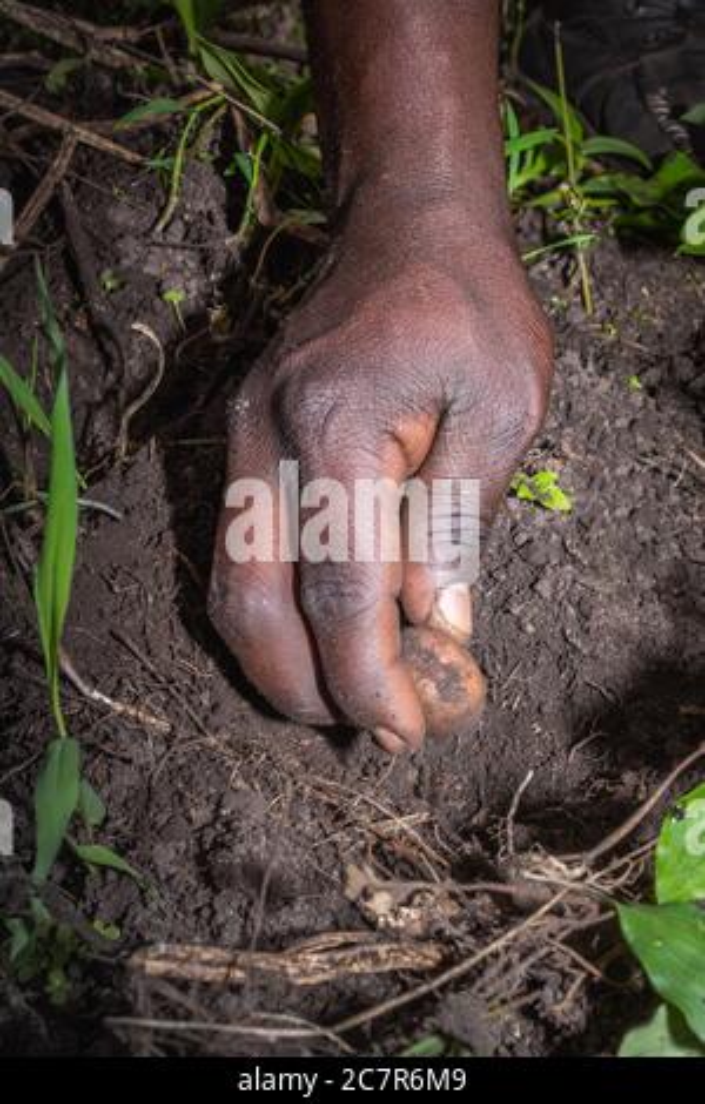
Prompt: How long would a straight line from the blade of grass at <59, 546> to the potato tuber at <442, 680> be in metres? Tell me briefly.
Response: Roughly 0.126 m.

